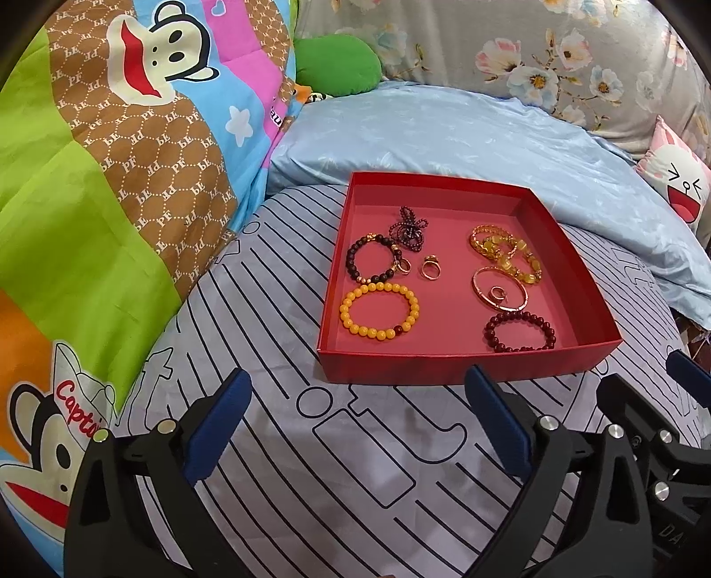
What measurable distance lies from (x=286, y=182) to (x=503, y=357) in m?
0.385

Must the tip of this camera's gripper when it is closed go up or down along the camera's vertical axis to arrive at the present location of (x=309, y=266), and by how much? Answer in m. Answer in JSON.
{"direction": "up", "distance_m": 0.057}

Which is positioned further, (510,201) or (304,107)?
(304,107)

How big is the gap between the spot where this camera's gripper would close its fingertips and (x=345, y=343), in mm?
80

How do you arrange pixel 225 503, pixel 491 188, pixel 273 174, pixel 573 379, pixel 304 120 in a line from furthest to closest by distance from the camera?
pixel 304 120, pixel 273 174, pixel 491 188, pixel 573 379, pixel 225 503

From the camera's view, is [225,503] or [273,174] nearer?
[225,503]

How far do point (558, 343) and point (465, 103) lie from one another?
85.0 centimetres

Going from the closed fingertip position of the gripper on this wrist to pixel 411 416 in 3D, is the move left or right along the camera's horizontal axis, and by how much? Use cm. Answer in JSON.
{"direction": "right", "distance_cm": 3.9}

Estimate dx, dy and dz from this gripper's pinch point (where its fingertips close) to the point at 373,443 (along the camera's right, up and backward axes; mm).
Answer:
(12, -67, -30)

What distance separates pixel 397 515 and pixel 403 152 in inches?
16.69

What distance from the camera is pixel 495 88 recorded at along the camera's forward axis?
74.1 cm

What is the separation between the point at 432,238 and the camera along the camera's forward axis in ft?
0.961

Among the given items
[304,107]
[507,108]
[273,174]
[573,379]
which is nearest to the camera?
[573,379]

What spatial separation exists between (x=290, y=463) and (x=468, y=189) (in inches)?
13.47

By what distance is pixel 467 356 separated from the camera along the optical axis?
0.147 metres

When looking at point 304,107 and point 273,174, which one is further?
point 304,107

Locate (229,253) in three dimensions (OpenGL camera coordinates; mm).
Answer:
(-147, 41, -294)

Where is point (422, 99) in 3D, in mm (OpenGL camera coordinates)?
(212, 599, -695)

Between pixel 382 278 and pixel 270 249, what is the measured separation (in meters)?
0.132

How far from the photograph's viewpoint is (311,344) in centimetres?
21.3

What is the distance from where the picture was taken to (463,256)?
0.899 feet

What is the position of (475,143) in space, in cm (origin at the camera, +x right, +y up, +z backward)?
(22.5, 27.2, -42.5)

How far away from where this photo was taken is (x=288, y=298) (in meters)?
0.244

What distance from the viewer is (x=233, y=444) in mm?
157

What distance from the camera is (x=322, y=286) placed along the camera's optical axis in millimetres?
254

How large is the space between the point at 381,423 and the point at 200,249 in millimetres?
254

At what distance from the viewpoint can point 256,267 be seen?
27.2 centimetres
